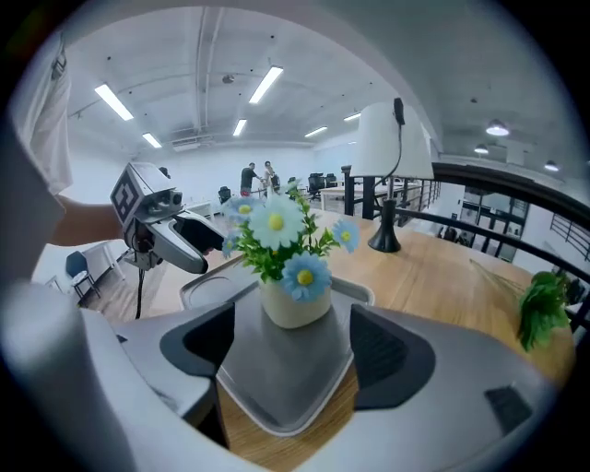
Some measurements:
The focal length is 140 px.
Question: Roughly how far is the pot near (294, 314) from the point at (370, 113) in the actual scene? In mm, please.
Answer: ~422 millimetres

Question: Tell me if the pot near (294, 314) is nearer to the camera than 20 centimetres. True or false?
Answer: True

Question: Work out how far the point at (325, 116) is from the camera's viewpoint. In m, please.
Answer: ~4.125 metres

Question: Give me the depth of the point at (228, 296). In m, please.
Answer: ~0.231 metres

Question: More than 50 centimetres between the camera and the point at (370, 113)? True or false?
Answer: False

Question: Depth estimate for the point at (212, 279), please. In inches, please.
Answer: ~10.9 inches

